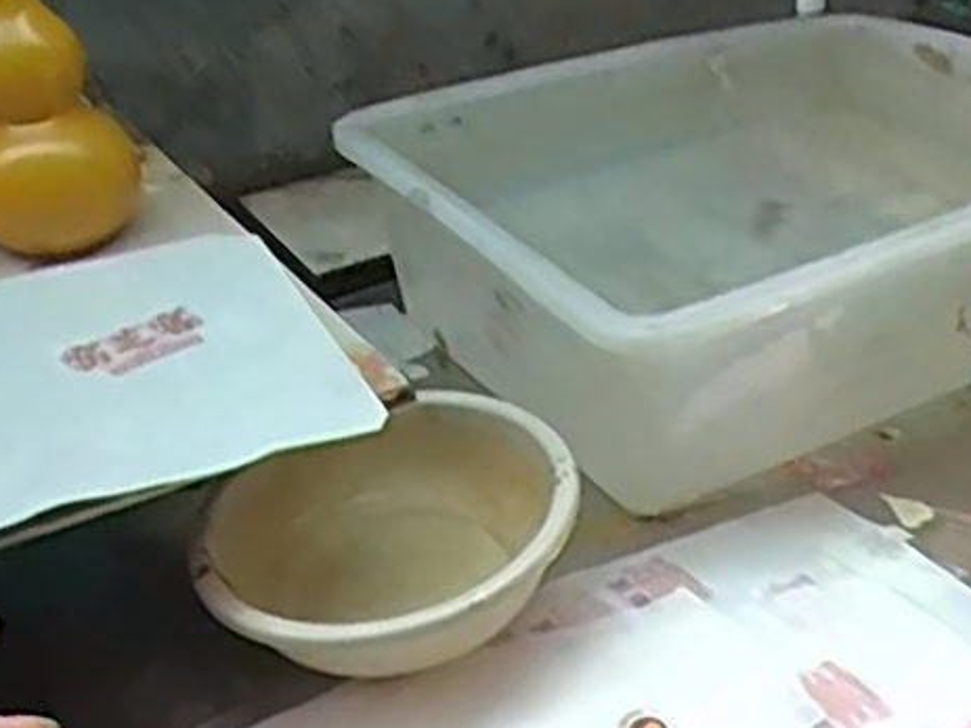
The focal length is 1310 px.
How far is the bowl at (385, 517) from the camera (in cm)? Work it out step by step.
Endpoints: (214, 618), (574, 459)
True size ≈ 20.3 cm
Size in the image = √((574 - 214)² + (618 - 459)²) = 394 px
Depth = focal length · true size / size in the image = 1310 · 20.3 / 394 = 67.5 cm
